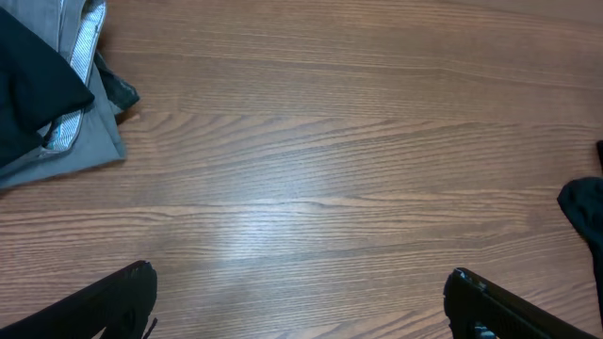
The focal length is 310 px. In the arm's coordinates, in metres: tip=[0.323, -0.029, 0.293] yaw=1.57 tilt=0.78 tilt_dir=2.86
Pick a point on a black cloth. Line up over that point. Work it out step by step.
Black cloth: pixel (44, 92)
Going straight down, the gripper lands at: (236, 263)
Error right in the picture ≈ -0.196 m
Error up in the picture ≈ 0.156 m
Picture right, in the arm's axes = (cos(yaw), sin(yaw)) = (cos(1.57), sin(1.57)) = (0.001, 1.000)
Picture up, in the arm's axes = (-sin(yaw), cos(yaw)) = (-1.000, 0.001)
Move = error right × picture right + error up × picture up = -0.196 × (0.001, 1.000) + 0.156 × (-1.000, 0.001) = (-0.156, -0.196) m
Goal = tip + move = (0.323, -0.029) + (-0.156, -0.196) = (0.167, -0.225) m
Distance to move = √((-0.156)² + (-0.196)²) = 0.251 m
Already lined up (within 0.02 m)? 0.251 ≥ 0.02, so no
